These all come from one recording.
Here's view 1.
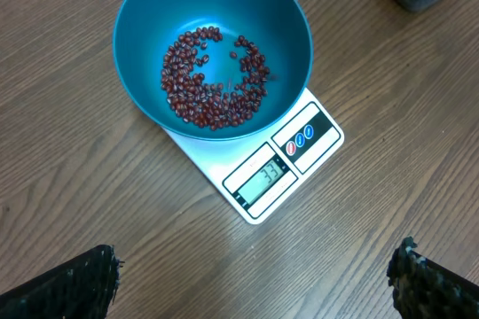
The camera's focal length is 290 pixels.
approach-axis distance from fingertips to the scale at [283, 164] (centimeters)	21
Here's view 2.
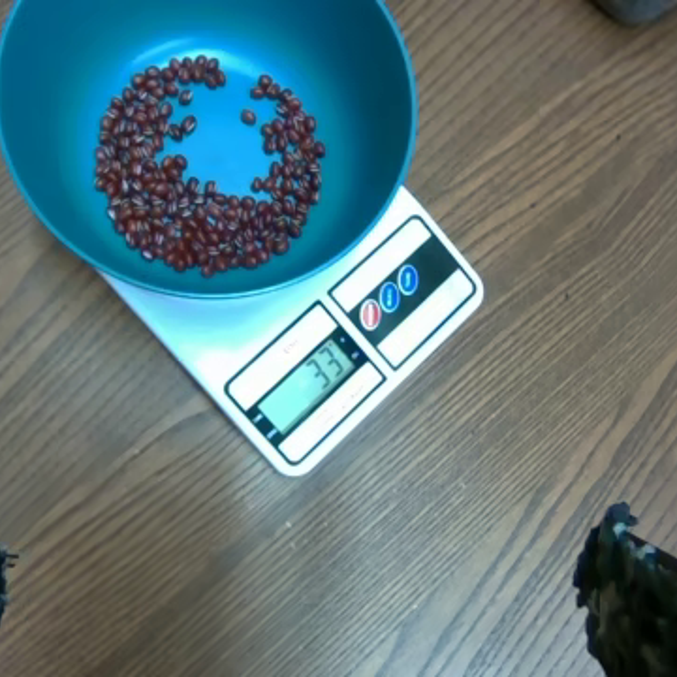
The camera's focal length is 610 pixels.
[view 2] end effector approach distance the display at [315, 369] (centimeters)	21
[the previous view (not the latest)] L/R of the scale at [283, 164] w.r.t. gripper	right
